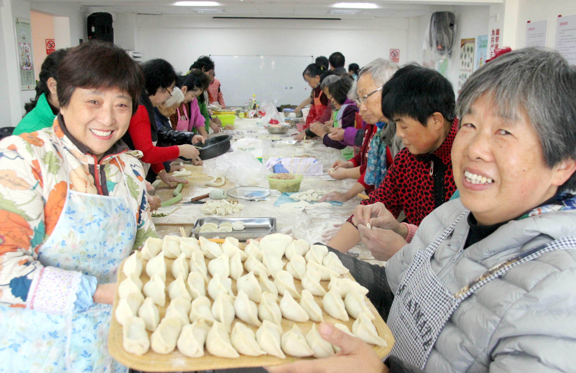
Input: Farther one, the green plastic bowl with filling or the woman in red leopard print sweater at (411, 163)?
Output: the green plastic bowl with filling
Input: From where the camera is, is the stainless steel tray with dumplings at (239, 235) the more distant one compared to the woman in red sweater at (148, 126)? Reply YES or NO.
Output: NO
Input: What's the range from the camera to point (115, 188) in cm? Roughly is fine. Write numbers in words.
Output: one hundred sixty-two centimetres
